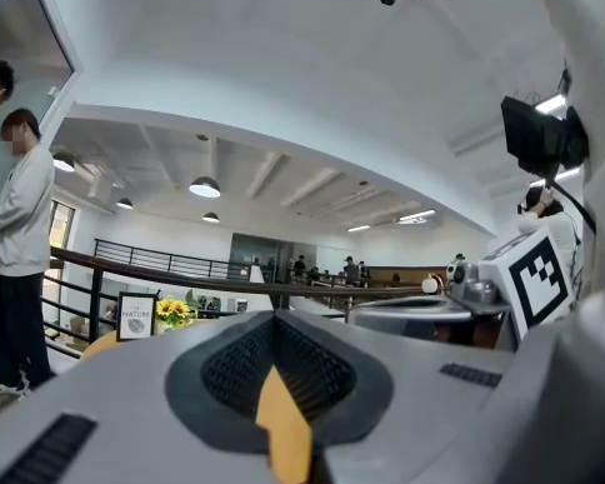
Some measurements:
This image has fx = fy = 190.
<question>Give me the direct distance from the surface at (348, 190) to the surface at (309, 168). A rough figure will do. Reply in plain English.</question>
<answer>Estimated: 1.5 m.</answer>
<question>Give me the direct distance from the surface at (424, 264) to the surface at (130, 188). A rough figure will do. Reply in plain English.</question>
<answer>Estimated: 9.7 m.</answer>
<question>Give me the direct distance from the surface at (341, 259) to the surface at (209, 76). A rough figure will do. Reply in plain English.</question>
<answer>Estimated: 7.1 m.</answer>
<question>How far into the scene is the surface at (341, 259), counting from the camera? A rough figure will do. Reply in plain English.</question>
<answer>It's 7.5 m away.</answer>
